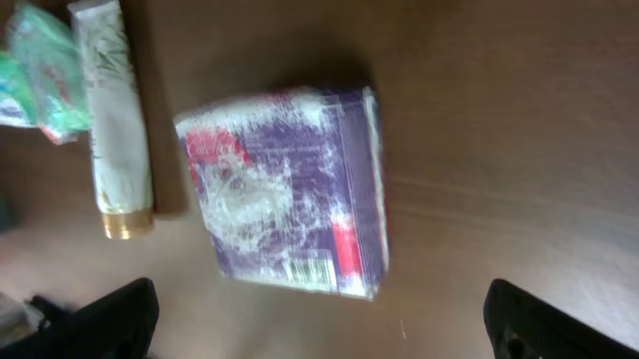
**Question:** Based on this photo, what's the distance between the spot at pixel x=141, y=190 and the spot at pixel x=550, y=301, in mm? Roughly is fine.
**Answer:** 343

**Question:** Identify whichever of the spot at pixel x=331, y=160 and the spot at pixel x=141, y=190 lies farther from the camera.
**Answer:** spot at pixel x=141, y=190

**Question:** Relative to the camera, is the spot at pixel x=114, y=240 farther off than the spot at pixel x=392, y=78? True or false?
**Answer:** True

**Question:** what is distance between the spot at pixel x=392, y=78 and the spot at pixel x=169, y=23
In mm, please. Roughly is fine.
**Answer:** 195

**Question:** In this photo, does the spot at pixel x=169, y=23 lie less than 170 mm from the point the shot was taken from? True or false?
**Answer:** False

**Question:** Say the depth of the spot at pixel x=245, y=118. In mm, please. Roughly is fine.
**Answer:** 186

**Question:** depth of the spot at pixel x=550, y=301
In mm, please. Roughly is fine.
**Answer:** 194

